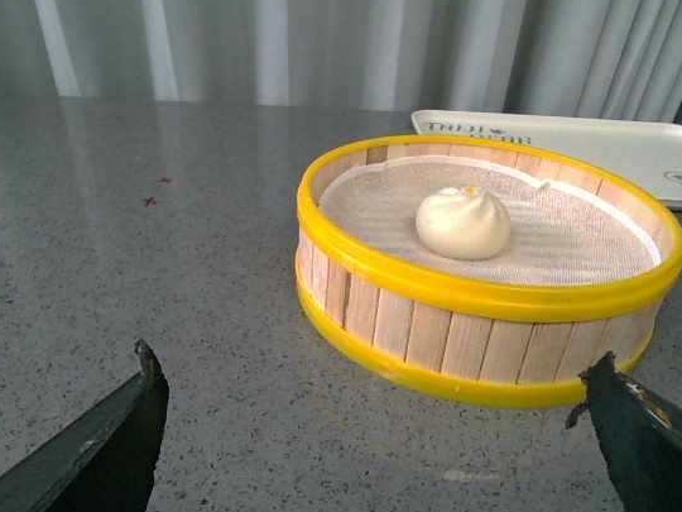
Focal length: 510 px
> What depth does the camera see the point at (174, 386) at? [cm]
24.3 centimetres
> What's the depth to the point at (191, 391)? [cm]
24.0 centimetres
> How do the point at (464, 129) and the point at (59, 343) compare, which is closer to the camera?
The point at (59, 343)
